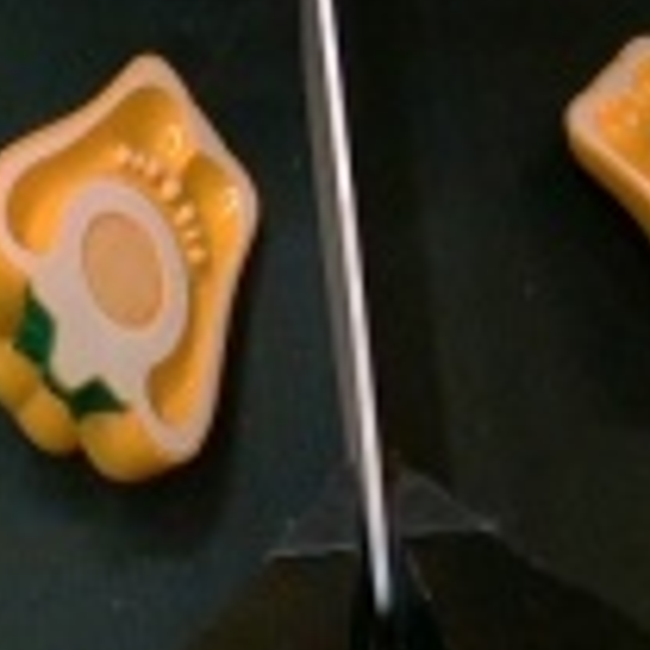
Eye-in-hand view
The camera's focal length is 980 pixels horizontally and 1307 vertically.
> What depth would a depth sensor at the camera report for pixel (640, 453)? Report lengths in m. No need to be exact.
0.19
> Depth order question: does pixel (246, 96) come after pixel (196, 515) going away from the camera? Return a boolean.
true
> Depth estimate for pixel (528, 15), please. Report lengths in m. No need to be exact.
0.24
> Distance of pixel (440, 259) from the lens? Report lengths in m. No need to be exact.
0.21
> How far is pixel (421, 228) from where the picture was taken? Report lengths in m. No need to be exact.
0.21
